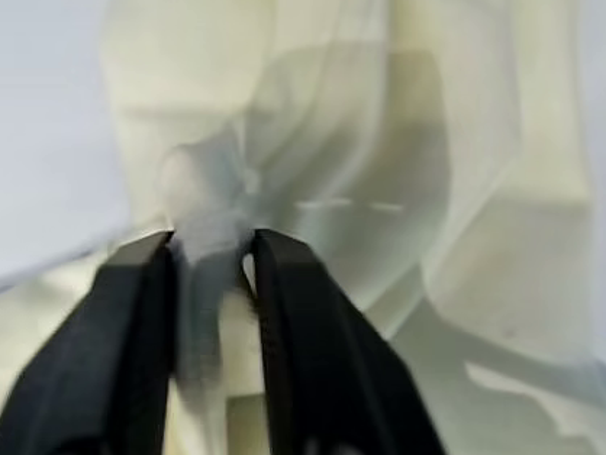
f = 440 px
Operator: What depth does the camera see the surface at 283,9 at? Answer in a sentence.
Robot: It's roughly 0.115 m from the lens.
Operator: Estimate the real-world distance between the surface at 170,96 and the surface at 463,244. Tell me briefly.
Robot: Just about 0.094 m.
Operator: depth of the surface at 170,96
Tell me briefly.
Robot: Maybe 0.131 m.
Operator: What is the depth value of the surface at 41,273? Tell me briefly.
Robot: Close to 0.144 m.
Operator: What's the range from the camera to the surface at 412,309? Tell me briefly.
Robot: Somewhere near 0.122 m.
Operator: For the surface at 29,248 and the surface at 463,244, whose distance to the camera is larger? Answer in a sentence.
Robot: The surface at 29,248 is further.
Operator: How far away from the viewer does the surface at 547,300 sit? Tell me briefly.
Robot: Approximately 0.124 m.
